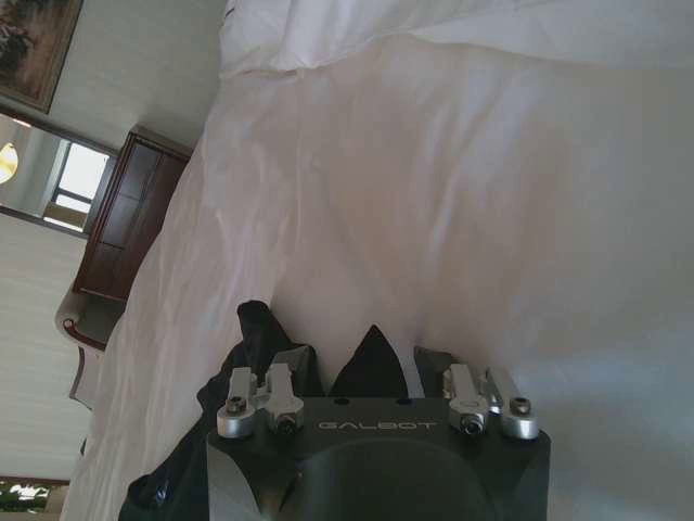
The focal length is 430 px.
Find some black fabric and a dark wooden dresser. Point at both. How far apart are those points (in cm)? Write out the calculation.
Black fabric: at (169, 494), depth ≈ 40.4 cm
Dark wooden dresser: at (150, 165), depth ≈ 269.0 cm
Offset across the image ≈ 135.1 cm
Depth offset = 269.0 − 40.4 = 228.6 cm
Distance = √(offset across the image² + depth offset²) = √(135.1² + 228.6²) = 265.5 cm
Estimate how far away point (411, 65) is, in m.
0.277
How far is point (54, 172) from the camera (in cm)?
290.7
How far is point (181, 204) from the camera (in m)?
1.085
